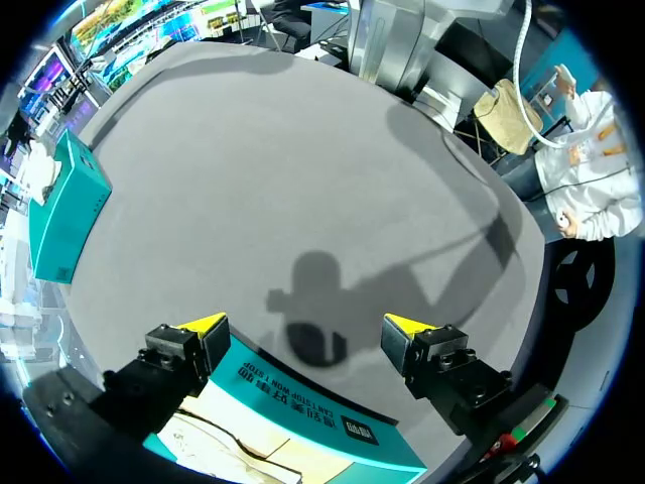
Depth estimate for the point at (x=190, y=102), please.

38.5 cm.

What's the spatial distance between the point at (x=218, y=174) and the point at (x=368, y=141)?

28.8 cm.

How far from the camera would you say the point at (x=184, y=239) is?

31.3 cm.

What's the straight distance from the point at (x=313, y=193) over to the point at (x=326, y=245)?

8.9 cm.

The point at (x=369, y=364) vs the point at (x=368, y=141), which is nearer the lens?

The point at (x=369, y=364).

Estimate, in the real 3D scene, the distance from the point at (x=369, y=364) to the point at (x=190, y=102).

68.2 cm.

